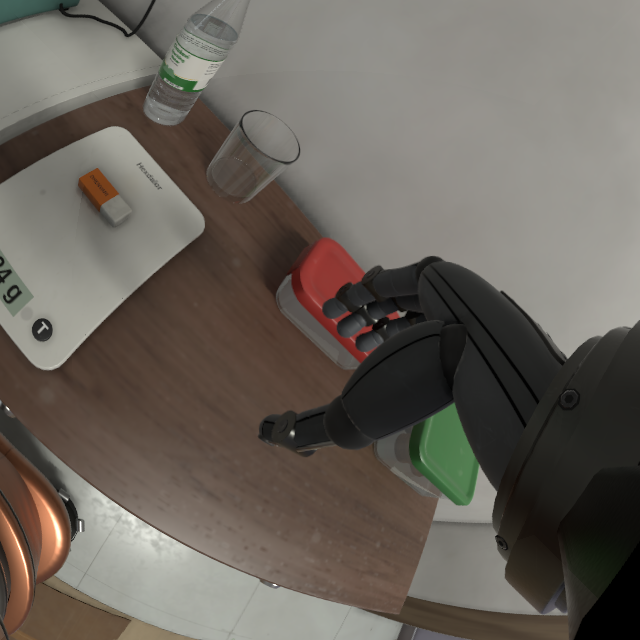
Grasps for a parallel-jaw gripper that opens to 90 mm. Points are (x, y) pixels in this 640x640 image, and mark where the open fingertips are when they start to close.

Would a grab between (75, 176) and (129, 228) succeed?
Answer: Yes

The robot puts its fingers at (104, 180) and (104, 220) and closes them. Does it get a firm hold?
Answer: No

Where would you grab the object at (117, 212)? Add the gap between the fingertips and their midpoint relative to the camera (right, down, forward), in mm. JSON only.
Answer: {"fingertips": [[85, 211], [121, 188]], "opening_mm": 45, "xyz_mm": [-197, -110, 229]}

